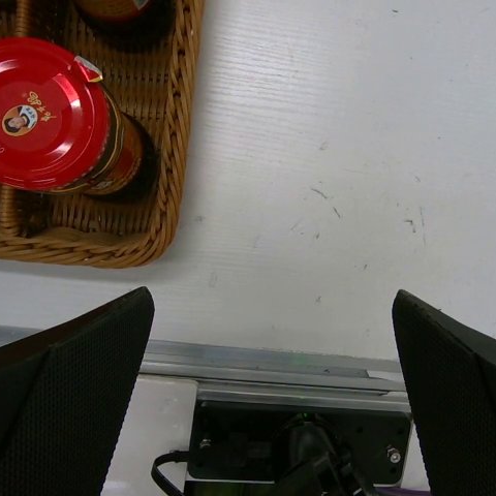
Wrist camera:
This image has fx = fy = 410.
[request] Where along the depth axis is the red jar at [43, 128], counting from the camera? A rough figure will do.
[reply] 175 millimeters
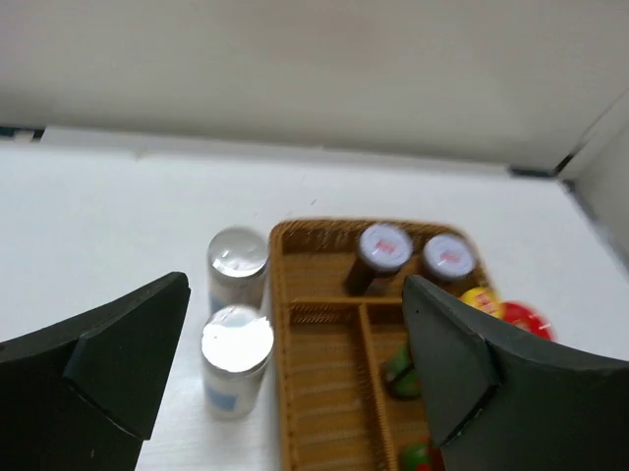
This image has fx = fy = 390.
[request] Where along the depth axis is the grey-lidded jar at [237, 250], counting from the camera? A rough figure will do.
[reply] 363 millimeters
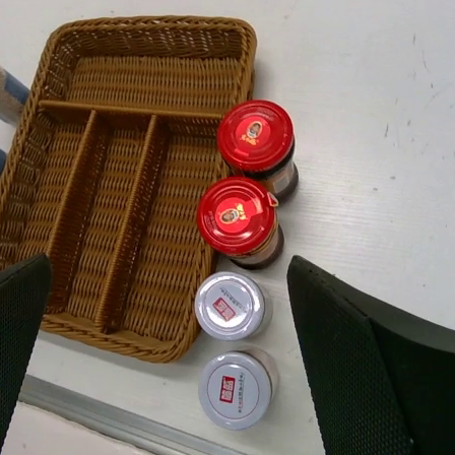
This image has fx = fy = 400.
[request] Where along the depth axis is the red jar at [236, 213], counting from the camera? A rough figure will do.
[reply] 328 millimeters
